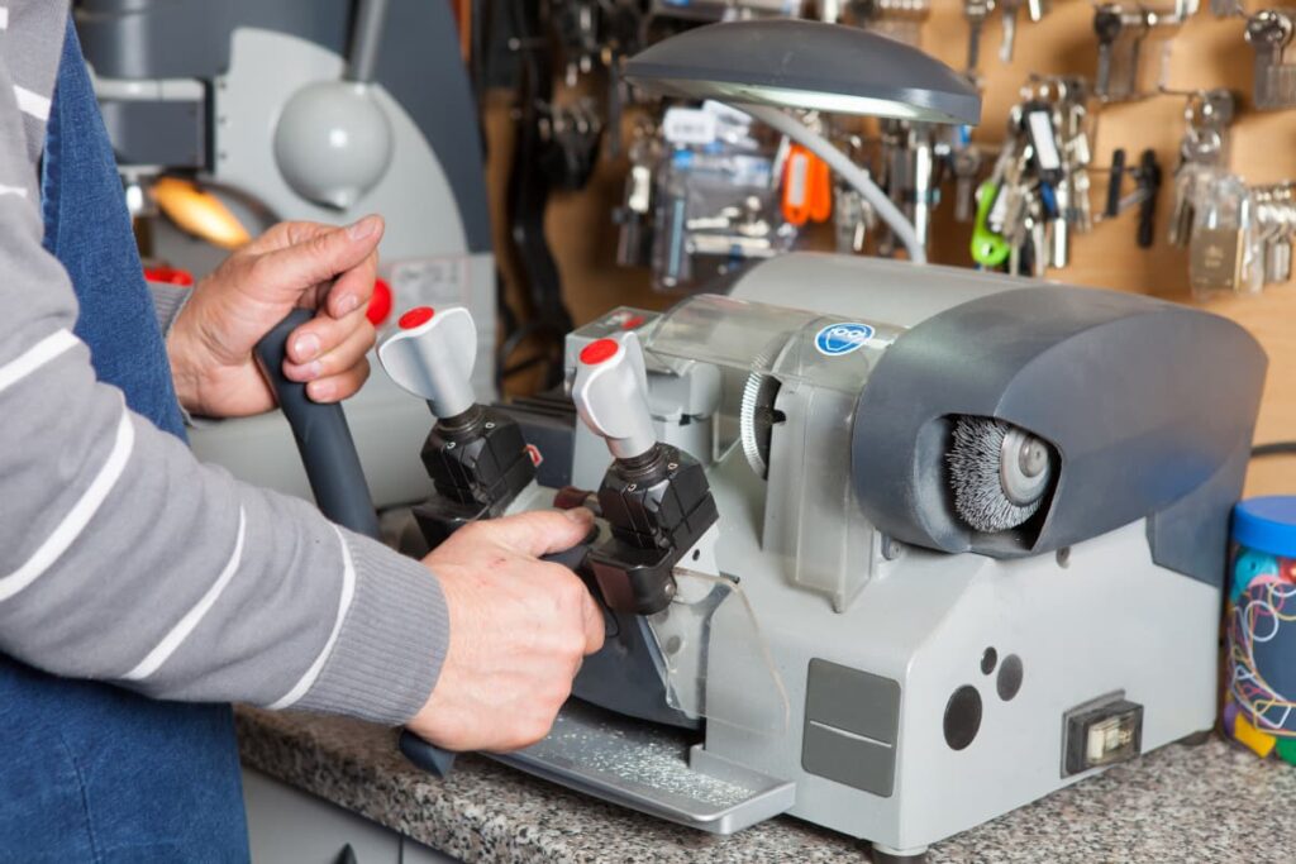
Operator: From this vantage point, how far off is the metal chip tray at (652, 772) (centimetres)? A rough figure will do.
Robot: Roughly 120 centimetres from the viewpoint.
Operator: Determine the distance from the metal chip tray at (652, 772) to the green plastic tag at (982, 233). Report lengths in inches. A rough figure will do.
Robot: 19 inches or so.
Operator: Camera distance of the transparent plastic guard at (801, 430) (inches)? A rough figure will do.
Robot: I'd estimate 46 inches.
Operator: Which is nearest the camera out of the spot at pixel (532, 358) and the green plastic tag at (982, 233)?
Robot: The green plastic tag at (982, 233), it seems.
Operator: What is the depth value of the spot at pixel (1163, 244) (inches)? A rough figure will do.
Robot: Close to 58 inches.
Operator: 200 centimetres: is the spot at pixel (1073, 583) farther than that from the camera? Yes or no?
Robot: No
